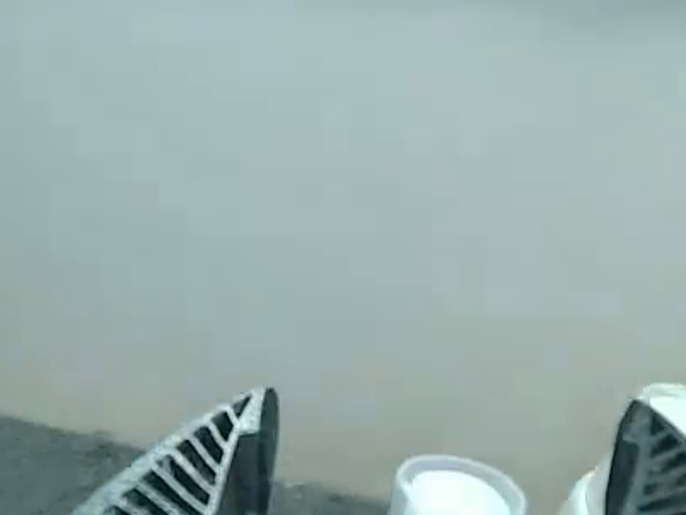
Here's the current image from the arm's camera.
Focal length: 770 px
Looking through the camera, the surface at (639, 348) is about 28 cm away.
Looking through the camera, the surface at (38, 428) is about 38 cm away.
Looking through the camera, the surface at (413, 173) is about 29 cm away.
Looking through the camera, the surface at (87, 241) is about 34 cm away.
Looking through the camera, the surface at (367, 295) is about 31 cm away.
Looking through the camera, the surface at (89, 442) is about 37 cm away.
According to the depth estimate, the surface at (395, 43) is 27 cm from the camera.
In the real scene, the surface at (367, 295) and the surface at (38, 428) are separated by 19 cm, point to point.
